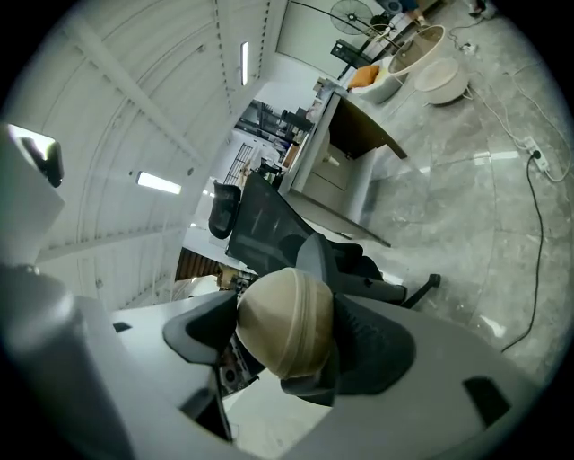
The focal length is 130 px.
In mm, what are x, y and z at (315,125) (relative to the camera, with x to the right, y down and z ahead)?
(149, -535, 599)

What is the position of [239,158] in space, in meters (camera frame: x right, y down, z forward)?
(-2.991, -4.417, 7.786)

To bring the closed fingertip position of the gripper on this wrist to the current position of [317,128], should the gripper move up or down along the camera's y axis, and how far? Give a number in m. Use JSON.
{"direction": "up", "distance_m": 0.564}

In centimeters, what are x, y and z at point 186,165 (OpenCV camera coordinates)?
(-244.9, -153.3, 270.6)

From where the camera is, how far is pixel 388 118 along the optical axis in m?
1.078

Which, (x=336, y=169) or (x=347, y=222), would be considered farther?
(x=336, y=169)

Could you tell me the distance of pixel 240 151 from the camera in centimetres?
774.1

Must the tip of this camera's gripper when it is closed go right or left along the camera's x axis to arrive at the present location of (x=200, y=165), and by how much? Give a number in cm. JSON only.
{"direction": "left", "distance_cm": 246.6}

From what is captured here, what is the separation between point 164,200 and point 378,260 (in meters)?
3.868

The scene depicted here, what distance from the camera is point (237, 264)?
4.105 meters

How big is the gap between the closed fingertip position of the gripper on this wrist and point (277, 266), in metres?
0.560

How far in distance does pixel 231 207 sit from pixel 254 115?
8164 mm

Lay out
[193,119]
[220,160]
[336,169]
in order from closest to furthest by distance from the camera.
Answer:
[336,169]
[193,119]
[220,160]

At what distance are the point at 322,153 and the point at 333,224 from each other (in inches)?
17.73

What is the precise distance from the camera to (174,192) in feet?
7.476

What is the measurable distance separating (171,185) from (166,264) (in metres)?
2.724

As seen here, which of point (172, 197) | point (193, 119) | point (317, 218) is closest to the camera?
point (317, 218)

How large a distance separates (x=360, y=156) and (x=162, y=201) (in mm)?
3699

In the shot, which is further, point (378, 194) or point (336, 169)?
point (336, 169)

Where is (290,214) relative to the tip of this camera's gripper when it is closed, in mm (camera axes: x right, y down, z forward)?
(21, -108, 414)

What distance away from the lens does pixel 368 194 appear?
112.5cm

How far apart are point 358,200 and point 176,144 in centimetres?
329.7

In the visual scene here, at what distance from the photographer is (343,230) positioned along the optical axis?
929 millimetres

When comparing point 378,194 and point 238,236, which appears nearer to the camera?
point 238,236

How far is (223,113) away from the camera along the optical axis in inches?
117.63

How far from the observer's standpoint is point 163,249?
9.774 feet

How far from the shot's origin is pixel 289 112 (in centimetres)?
59.1
